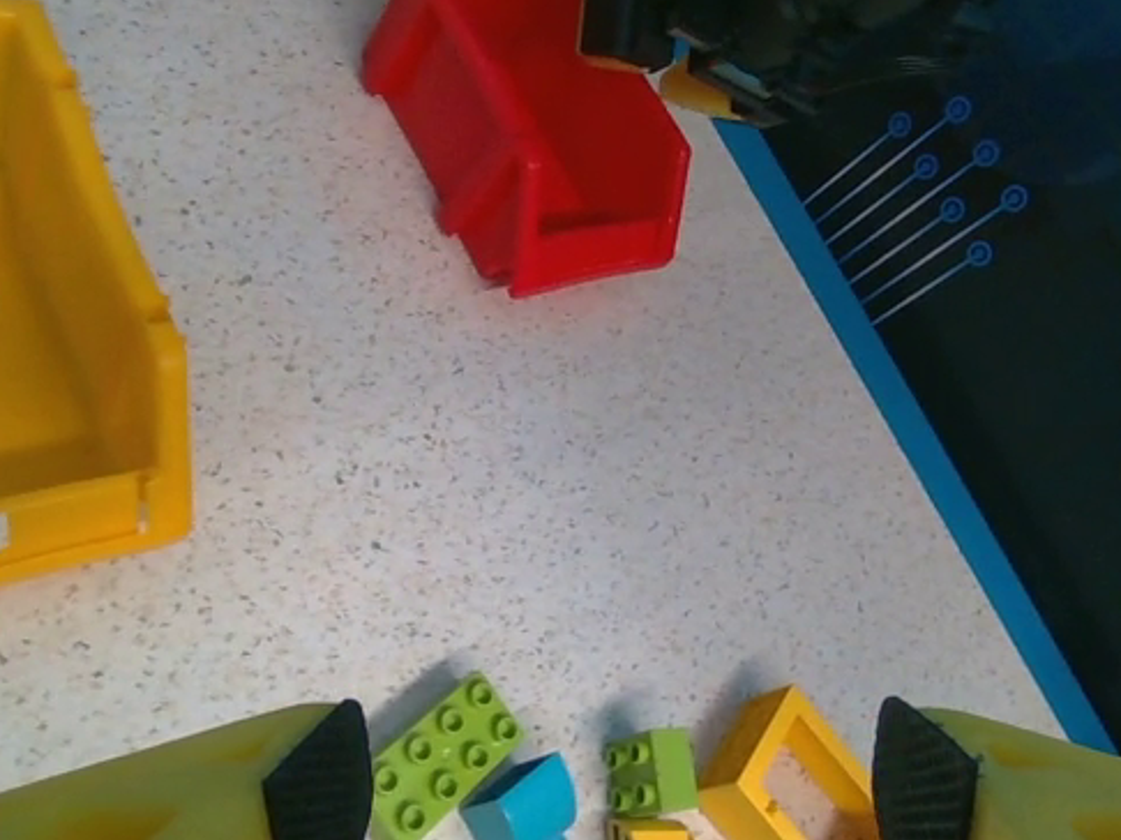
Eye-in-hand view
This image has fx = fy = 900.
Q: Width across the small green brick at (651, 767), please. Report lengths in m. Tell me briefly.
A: 0.038 metres or so.
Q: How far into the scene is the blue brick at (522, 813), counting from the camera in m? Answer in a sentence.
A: I'd estimate 0.320 metres.
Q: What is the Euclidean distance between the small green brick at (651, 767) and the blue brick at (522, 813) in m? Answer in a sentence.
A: The distance is about 0.062 metres.
